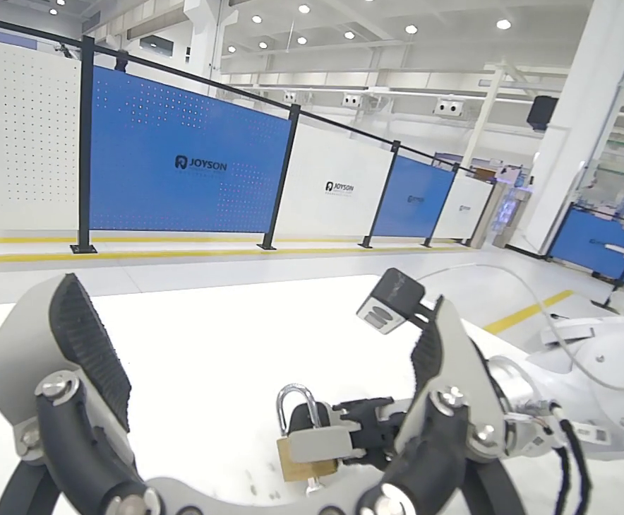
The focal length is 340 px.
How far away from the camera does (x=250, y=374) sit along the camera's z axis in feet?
1.300

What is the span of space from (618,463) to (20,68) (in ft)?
7.803

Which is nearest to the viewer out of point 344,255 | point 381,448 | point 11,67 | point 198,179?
point 381,448

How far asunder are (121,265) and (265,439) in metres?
1.852

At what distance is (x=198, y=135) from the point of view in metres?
2.202

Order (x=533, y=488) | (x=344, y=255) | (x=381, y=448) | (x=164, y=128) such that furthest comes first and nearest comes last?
(x=344, y=255)
(x=164, y=128)
(x=533, y=488)
(x=381, y=448)

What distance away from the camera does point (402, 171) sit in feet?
12.561

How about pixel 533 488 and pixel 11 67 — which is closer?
pixel 533 488

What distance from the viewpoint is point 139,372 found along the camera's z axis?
0.343 metres

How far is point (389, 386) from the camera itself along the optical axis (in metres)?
0.459

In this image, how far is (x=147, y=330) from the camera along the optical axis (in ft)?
1.378

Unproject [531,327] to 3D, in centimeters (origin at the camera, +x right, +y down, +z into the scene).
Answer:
(169.9, 54.3, 272.0)

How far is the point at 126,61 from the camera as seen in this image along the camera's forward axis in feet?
5.916

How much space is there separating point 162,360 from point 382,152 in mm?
3456

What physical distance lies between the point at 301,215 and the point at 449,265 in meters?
1.951

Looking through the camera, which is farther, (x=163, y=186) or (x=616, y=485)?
(x=163, y=186)

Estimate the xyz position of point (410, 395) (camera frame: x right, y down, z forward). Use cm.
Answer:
(13.2, 18.5, 45.1)

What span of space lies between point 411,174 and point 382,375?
3.770 m

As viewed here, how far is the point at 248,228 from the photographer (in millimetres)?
2754

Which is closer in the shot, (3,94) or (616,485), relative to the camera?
(616,485)

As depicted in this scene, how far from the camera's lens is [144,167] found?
2.032m

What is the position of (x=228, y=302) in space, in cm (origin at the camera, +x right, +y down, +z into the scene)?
(-14.1, 7.5, 55.7)

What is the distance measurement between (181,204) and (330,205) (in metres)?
1.499
